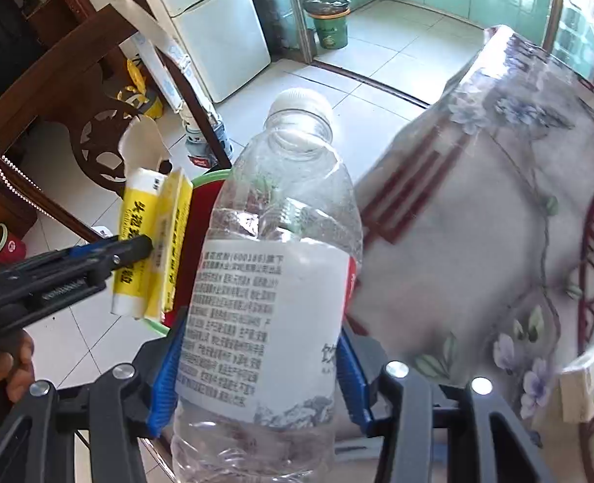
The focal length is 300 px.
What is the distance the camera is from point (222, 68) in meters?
1.414

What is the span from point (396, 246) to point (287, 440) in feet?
0.671

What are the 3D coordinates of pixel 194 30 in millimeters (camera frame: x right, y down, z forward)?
(-469, -1037, 1144)

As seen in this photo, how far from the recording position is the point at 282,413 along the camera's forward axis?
3.16 inches

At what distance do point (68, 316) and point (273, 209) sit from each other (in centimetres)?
155.3

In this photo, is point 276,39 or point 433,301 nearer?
point 433,301

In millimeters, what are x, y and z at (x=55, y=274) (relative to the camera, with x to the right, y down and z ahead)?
(-119, 17, 114)

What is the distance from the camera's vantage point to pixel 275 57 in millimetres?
1680

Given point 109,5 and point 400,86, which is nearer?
point 109,5

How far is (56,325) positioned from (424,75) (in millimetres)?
2406

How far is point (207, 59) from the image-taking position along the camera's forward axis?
1310 mm

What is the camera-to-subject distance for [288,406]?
81mm

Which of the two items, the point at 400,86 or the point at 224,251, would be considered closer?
the point at 224,251

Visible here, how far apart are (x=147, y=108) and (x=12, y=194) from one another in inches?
43.44

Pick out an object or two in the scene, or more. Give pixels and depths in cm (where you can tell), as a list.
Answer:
- bin (204, 184): 42.7 cm
- flowered plastic cover (483, 223): 24.9 cm
- empty clear plastic bottle (268, 301)

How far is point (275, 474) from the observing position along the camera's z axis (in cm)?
7.9

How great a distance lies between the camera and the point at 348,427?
19.7cm

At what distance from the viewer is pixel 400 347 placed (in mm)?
218
